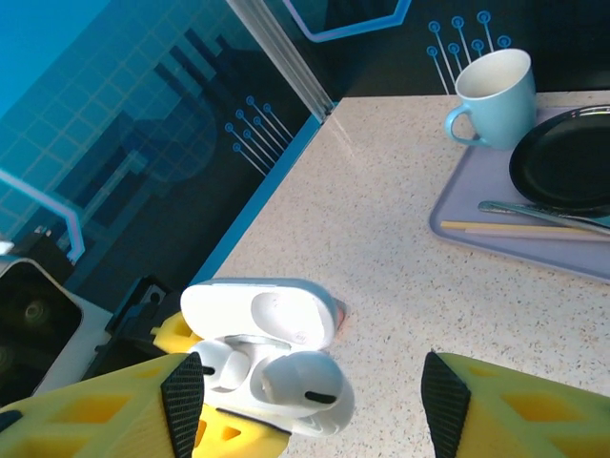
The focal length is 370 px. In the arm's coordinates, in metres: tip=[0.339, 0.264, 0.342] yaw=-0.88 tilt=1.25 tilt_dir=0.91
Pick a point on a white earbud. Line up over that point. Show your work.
White earbud: pixel (225, 364)
Spot straight below the gripper: below the picture
Error right in the picture ~ -0.035 m
Error up in the picture ~ 0.011 m
Picture right, in the arm's axes = (cos(yaw), sin(yaw)) = (cos(-0.88), sin(-0.88)) = (0.637, -0.771)
Picture up, in the arm's axes = (-sin(yaw), cos(yaw)) = (0.771, 0.637)
Move = error right * picture right + error up * picture up = -0.035 * (0.637, -0.771) + 0.011 * (0.771, 0.637) = (-0.014, 0.034) m
Target = tip + move = (0.339, 0.264) + (-0.014, 0.034) = (0.325, 0.298) m
Distance to move = sqrt((-0.014)**2 + 0.034**2) = 0.037 m
Lined up to begin with (within 0.02 m)? 0.037 >= 0.02, so no
